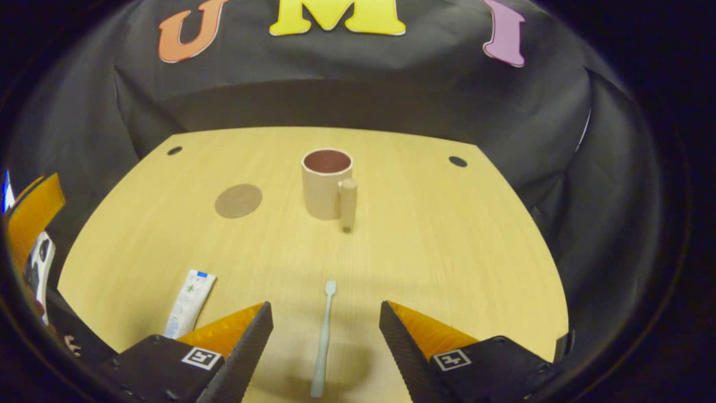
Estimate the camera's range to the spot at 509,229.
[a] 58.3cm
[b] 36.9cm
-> b
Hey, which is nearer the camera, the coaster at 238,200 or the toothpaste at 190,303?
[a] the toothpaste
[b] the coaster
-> a
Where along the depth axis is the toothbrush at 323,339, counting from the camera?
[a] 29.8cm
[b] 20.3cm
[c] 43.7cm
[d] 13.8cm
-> b
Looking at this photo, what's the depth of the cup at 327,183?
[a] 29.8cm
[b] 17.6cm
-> a
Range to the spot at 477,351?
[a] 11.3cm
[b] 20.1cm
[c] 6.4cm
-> c
